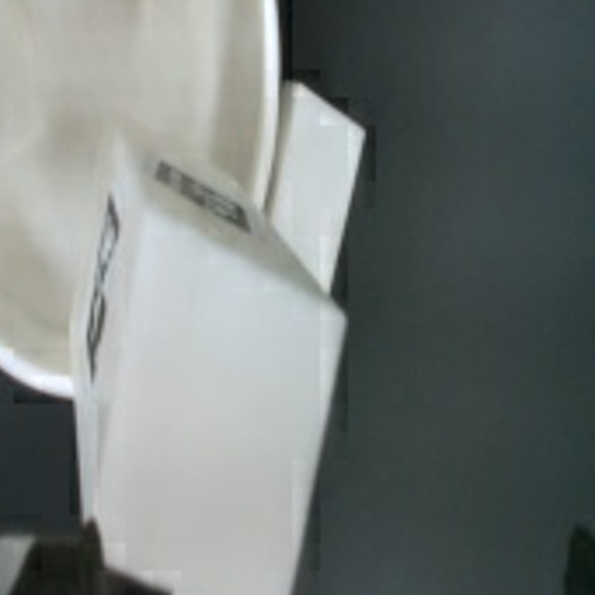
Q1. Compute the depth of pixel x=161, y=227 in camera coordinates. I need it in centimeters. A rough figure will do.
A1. 9 centimeters

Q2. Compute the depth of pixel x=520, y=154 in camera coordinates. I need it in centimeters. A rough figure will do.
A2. 20 centimeters

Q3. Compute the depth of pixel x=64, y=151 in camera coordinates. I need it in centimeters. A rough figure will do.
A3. 16 centimeters

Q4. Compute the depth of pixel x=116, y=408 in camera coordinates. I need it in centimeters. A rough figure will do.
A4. 9 centimeters

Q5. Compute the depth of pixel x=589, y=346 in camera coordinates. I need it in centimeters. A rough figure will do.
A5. 21 centimeters

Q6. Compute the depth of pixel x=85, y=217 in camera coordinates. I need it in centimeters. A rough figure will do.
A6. 16 centimeters

